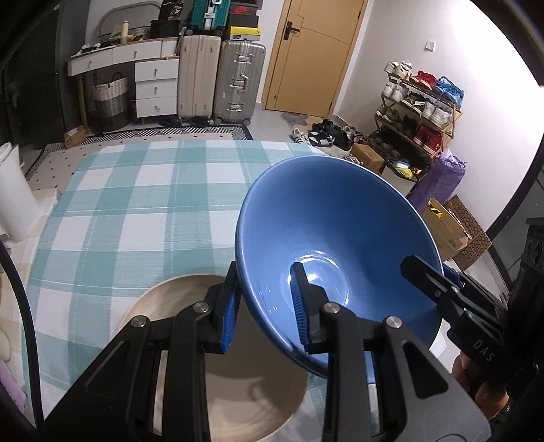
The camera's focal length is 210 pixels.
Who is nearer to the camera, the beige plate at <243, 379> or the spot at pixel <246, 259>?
the spot at pixel <246, 259>
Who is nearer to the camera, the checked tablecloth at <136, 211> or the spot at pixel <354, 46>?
the checked tablecloth at <136, 211>
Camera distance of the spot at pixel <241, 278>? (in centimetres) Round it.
around 10 cm
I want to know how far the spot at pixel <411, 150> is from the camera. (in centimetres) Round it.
around 161 cm
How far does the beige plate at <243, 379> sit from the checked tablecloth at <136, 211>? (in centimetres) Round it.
around 35 cm
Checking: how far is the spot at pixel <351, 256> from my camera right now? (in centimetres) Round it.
around 21 cm
